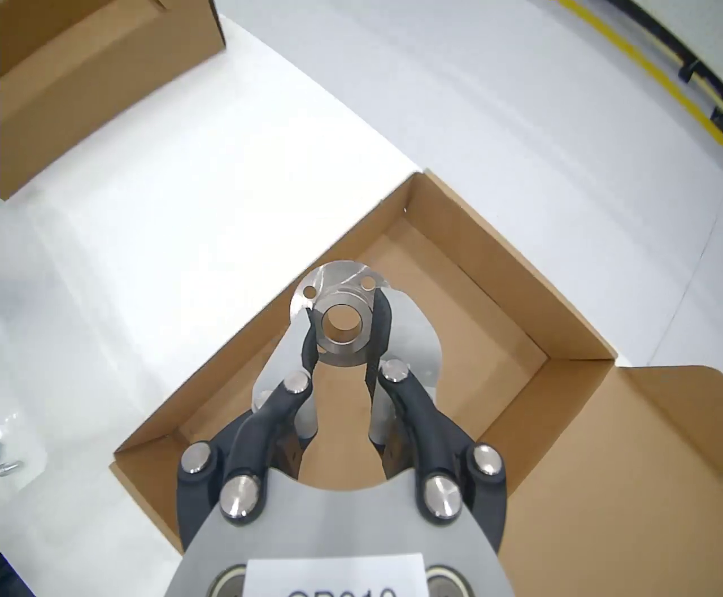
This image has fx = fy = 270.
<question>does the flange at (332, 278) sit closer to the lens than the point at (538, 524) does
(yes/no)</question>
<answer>Yes.</answer>
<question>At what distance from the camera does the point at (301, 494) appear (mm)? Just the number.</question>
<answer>59</answer>
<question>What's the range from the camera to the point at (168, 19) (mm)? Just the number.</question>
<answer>238</answer>
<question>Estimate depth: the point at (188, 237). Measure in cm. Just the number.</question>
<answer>26.6</answer>
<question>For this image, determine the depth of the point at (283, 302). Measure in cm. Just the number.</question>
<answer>20.7</answer>
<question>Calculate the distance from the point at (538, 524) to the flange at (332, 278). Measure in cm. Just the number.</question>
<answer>20.6</answer>
